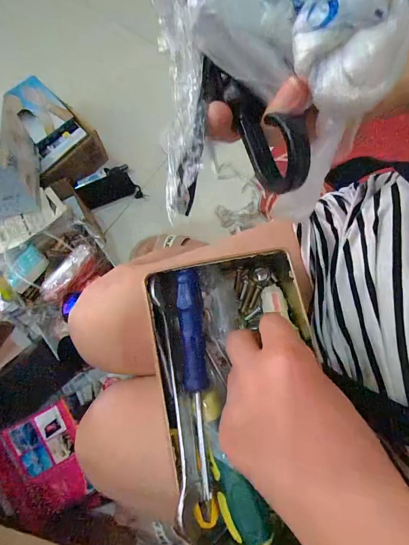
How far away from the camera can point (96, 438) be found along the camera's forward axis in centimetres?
29.2

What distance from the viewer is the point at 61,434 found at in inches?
21.53

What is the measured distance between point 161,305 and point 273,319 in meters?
0.084

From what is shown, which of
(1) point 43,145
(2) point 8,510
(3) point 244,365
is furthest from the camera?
(1) point 43,145

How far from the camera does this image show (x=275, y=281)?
29.1 centimetres

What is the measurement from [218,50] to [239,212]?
625 millimetres

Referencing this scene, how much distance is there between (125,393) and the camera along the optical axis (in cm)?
31.6

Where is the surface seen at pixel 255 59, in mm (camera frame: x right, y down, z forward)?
(28, -116, 170)

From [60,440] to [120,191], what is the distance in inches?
21.93

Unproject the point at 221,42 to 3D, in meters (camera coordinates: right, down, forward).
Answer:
(0.009, -0.124, 0.168)

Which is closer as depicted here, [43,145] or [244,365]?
[244,365]

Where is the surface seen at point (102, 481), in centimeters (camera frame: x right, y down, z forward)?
(-9.2, 19.0, 28.4)

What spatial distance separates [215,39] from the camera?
168mm

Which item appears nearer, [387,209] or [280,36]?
[280,36]

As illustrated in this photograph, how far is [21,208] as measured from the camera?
613 mm

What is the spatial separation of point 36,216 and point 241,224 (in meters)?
0.456

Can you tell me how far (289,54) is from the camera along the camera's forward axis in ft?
0.529

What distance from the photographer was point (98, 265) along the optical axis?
582 mm

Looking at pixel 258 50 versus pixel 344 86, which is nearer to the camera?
pixel 344 86

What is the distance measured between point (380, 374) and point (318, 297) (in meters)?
0.082

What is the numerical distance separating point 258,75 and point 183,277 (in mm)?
139

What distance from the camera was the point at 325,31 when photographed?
0.138 meters

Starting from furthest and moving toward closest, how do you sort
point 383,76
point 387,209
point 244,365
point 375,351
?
point 387,209 → point 375,351 → point 244,365 → point 383,76
